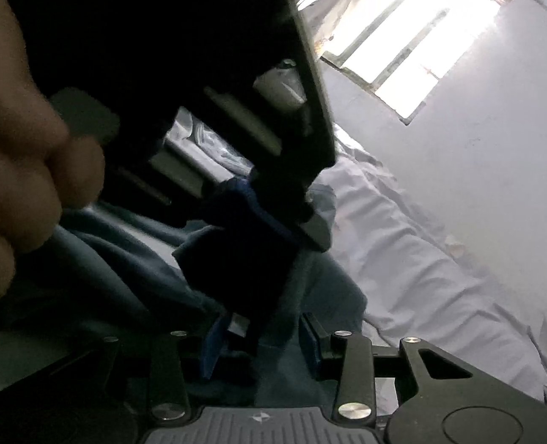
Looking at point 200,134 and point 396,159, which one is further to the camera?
point 396,159

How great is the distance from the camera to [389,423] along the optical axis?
4.9cm

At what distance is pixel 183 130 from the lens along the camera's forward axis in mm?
581

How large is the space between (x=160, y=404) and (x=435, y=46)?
5.696 ft

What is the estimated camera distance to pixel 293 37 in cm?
7.5

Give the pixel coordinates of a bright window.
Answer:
[417,39]

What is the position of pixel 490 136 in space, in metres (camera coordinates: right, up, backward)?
(0.942, 0.386, -1.103)

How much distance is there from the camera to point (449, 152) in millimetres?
1173

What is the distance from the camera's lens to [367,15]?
1.285 meters

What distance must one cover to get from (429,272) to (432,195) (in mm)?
567

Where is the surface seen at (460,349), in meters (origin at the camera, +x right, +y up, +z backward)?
(0.463, -0.303, -0.632)

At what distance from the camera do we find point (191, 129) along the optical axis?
622 millimetres

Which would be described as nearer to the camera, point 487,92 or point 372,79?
point 487,92

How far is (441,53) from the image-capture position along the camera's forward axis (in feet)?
4.121

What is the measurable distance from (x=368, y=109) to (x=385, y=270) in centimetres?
83.2

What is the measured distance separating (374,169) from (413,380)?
110.4 cm

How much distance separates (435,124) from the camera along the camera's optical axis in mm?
1186
